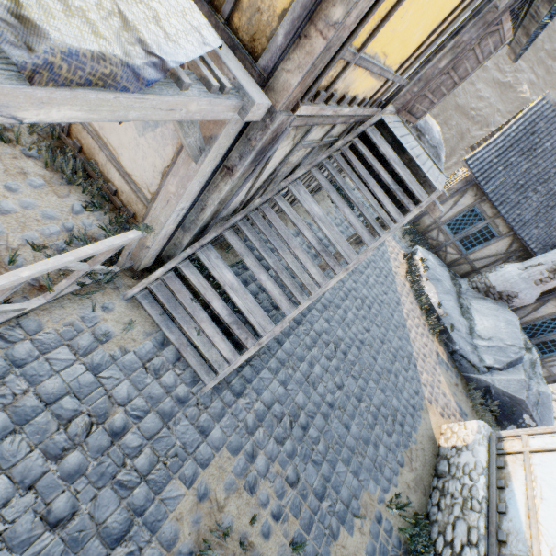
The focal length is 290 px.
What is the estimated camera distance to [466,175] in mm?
11391

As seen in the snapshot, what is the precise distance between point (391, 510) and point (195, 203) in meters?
5.90

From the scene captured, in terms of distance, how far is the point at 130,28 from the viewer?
1653mm

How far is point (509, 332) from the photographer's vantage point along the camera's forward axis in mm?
10096

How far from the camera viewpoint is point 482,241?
1203 cm

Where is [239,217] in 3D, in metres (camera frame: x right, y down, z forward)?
(-0.59, -0.92, 4.47)

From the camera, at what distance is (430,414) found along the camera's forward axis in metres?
7.31

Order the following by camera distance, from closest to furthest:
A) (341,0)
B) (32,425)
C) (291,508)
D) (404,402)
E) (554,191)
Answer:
(341,0) < (32,425) < (291,508) < (404,402) < (554,191)

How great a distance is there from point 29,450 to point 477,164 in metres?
13.9

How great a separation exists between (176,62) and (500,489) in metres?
7.86

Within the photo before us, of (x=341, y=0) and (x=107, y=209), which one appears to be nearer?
(x=341, y=0)

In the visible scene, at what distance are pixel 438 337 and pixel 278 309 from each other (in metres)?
6.44

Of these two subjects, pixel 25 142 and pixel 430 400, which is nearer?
pixel 25 142

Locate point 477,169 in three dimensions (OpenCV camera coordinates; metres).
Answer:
(7.33, -3.99, 10.81)

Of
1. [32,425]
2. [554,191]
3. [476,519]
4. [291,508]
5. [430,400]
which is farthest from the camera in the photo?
[554,191]

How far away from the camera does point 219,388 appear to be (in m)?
4.28

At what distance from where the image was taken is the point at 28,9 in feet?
4.13

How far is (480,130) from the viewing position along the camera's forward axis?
44.3m

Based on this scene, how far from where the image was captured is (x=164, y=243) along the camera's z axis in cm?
411

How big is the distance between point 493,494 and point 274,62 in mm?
7533

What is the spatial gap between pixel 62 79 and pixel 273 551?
198 inches

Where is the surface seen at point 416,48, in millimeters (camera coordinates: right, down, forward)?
(1844, -3059, 3894)

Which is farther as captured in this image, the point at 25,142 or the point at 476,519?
the point at 476,519
